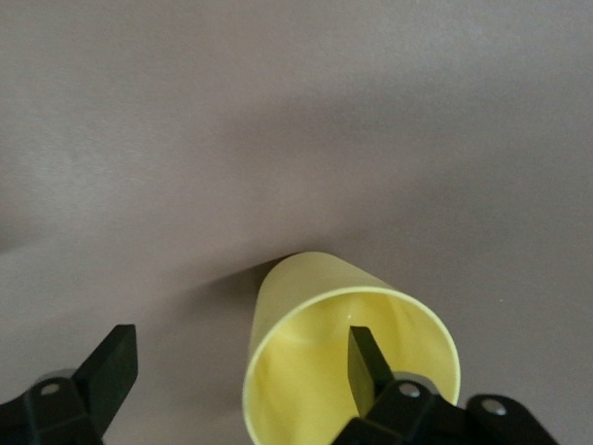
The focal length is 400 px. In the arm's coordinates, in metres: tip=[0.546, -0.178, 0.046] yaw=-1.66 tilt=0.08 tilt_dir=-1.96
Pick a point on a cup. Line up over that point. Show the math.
Cup: pixel (299, 403)
Where the gripper would land: (241, 353)
Offset right in the image ~ 0.023 m
Offset up in the image ~ -0.027 m
Image right, in the arm's axes = (cos(yaw), sin(yaw)) = (cos(-1.66), sin(-1.66)) = (-0.089, -0.996)
Image up, in the arm's axes = (-sin(yaw), cos(yaw)) = (0.996, -0.089)
Move = offset right * image right + offset up * image up = 0.023 * (-0.089, -0.996) + (-0.027) * (0.996, -0.089) = (-0.029, -0.021) m
New position = tip + move = (0.546, -0.178) + (-0.029, -0.021) = (0.517, -0.199) m
Length of the move = sqrt((-0.029)**2 + (-0.021)**2) = 0.036 m
Already lined up (within 0.02 m)? 0.036 >= 0.02, so no
